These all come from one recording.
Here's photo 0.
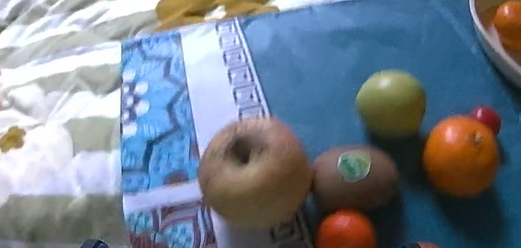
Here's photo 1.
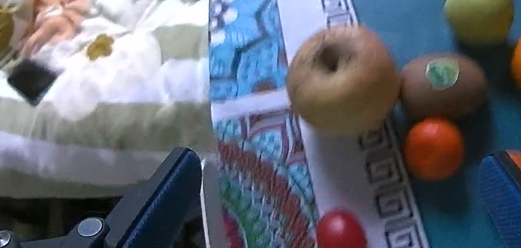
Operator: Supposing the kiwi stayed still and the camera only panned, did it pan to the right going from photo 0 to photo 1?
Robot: No.
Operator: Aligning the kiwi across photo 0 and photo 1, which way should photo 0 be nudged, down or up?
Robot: Up.
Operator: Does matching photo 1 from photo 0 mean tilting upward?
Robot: No.
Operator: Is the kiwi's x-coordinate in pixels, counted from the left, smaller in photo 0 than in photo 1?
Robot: Yes.
